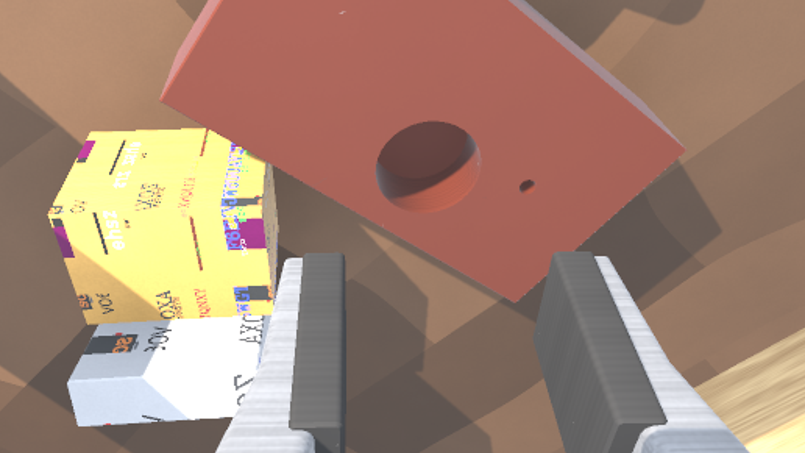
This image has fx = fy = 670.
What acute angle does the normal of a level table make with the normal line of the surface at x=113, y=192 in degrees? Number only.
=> 90
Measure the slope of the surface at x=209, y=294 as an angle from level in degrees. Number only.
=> 0
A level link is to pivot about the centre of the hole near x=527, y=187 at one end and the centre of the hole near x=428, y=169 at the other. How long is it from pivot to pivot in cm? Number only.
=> 3.0
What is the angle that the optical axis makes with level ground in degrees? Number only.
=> 53
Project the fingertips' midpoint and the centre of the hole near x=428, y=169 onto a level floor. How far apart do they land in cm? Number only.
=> 1.6
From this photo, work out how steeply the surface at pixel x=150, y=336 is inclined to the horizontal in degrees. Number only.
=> 77
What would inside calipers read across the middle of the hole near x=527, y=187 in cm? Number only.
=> 0.5
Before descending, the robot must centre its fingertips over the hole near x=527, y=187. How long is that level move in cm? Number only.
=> 4.3
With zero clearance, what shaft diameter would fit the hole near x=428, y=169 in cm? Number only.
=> 3.0
